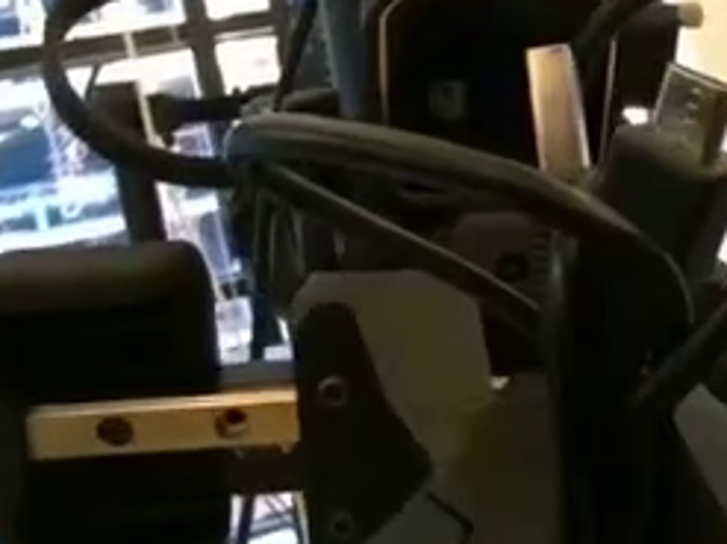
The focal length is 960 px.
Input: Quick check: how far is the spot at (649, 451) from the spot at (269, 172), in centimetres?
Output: Somewhere around 6.3 centimetres.
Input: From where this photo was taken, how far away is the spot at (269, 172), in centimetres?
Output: Somewhere near 12.9 centimetres.
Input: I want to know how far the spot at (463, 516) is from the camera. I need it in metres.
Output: Estimated at 0.071 metres.
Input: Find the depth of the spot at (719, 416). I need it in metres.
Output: Roughly 0.088 metres.
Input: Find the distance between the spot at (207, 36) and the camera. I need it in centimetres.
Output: Around 306.3 centimetres.
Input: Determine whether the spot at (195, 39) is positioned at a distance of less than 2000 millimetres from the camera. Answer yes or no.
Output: No.
